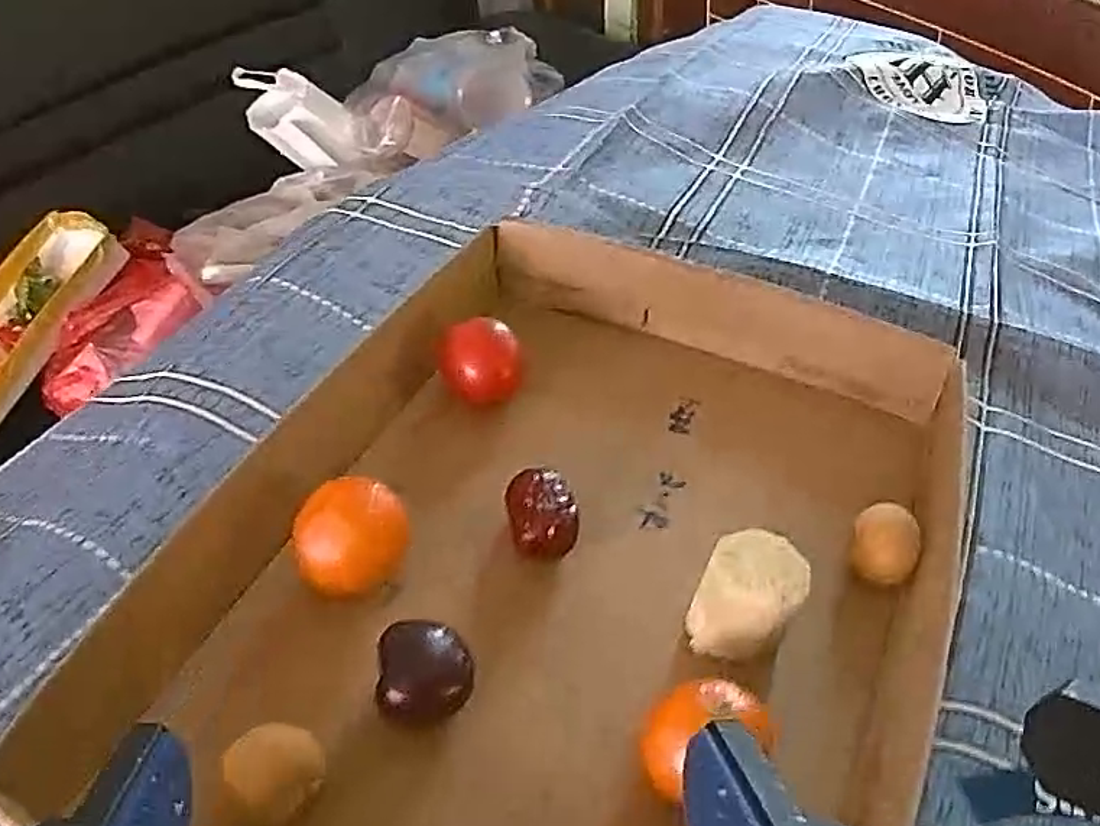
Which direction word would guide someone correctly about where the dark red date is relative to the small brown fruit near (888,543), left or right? Left.
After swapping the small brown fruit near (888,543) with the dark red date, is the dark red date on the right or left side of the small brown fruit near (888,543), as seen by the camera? Right.
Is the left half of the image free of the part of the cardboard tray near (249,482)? No.
